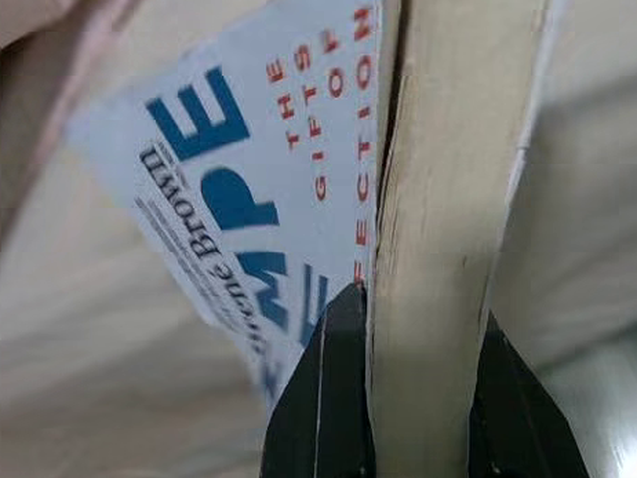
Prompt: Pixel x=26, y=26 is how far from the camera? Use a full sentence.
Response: The distance between the lens and pixel x=26, y=26 is 251 millimetres.

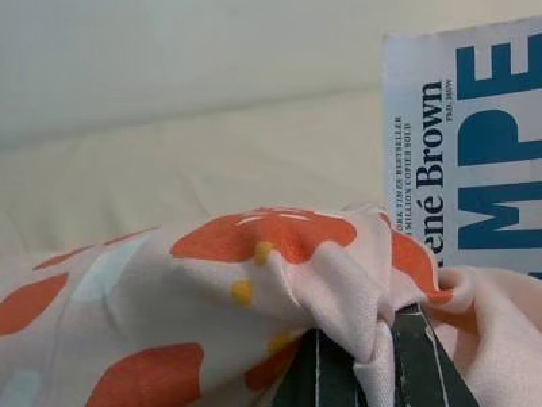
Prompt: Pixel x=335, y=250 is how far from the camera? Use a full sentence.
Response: The distance between the lens and pixel x=335, y=250 is 92 millimetres.

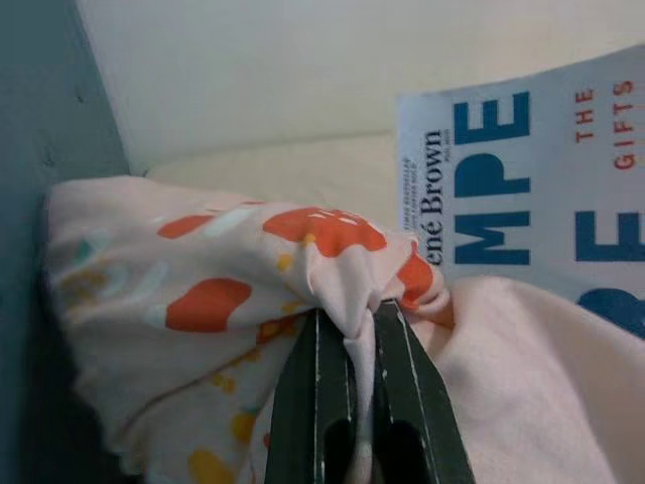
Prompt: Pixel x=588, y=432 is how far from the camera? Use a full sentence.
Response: The distance between the lens and pixel x=588, y=432 is 96 millimetres.

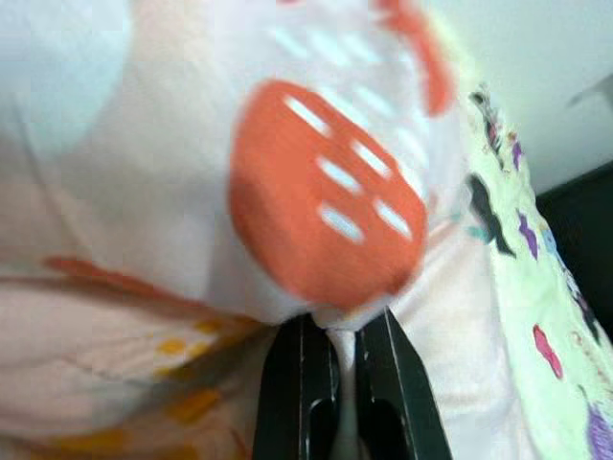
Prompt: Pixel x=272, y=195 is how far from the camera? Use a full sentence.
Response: The distance between the lens and pixel x=272, y=195 is 64 millimetres.

